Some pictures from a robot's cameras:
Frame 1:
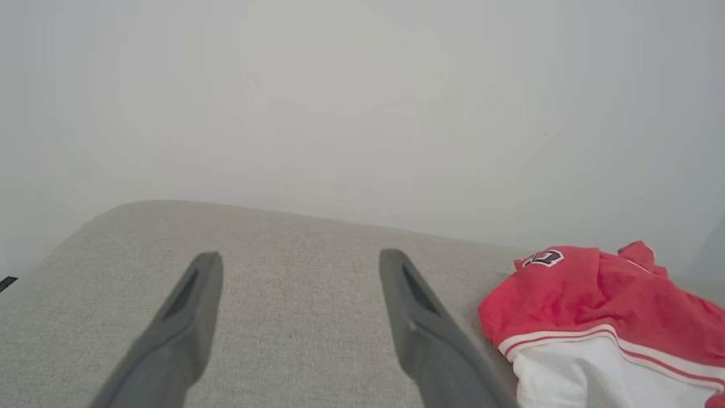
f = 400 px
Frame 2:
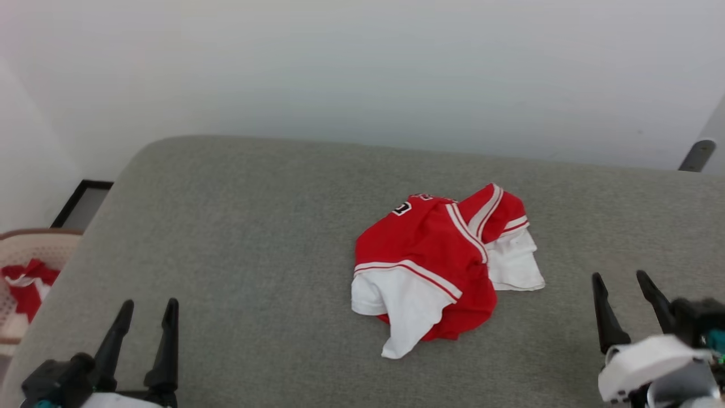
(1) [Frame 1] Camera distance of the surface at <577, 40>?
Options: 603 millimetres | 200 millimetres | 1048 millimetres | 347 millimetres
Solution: 603 millimetres
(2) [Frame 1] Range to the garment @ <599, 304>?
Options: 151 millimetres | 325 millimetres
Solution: 325 millimetres
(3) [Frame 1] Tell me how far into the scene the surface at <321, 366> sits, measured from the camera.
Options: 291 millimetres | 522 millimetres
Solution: 291 millimetres
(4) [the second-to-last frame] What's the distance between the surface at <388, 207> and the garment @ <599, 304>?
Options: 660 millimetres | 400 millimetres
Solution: 400 millimetres
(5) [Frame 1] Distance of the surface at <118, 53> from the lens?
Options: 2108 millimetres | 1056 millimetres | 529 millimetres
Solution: 529 millimetres
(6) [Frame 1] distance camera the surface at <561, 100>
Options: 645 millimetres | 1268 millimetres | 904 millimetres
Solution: 645 millimetres
